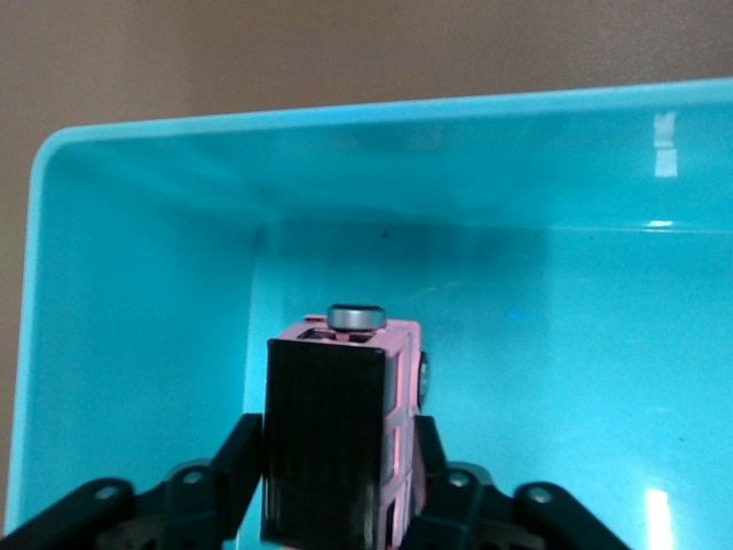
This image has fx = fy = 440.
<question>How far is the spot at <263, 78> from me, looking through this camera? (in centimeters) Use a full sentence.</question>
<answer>Along the camera's viewing axis, the spot at <263, 78> is 22.5 centimeters out.</answer>
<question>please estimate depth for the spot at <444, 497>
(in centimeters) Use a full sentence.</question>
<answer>The spot at <444, 497> lies at roughly 10.6 centimeters from the camera.</answer>
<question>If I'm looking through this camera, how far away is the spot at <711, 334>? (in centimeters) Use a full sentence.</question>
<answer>From the lens, the spot at <711, 334> is about 15.9 centimeters away.</answer>
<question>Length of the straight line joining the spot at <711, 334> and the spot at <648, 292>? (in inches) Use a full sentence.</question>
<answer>The Euclidean distance from the spot at <711, 334> to the spot at <648, 292> measures 1.0 inches.</answer>
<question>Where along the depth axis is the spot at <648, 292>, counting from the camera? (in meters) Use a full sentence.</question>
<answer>In camera coordinates, the spot at <648, 292> has a depth of 0.166 meters.</answer>
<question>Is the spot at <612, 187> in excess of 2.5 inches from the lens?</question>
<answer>yes</answer>
